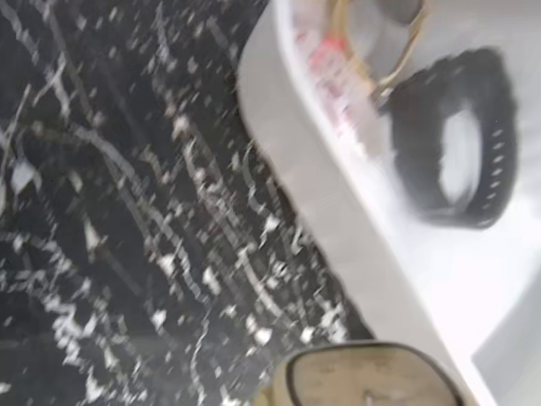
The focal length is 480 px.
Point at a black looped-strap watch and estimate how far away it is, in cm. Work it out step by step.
Pixel: (464, 81)
Opposite edges: (394, 151), (516, 133)
Size in the image = √((516 - 394)² + (151 - 133)²) = 123 px
Real size ≈ 6.3 cm
Distance from the camera = focal length × real size / size in the image = 480 × 6.3 / 123 = 24.6 cm
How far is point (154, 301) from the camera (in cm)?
19.9
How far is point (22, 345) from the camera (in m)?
0.178
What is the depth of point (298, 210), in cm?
22.5
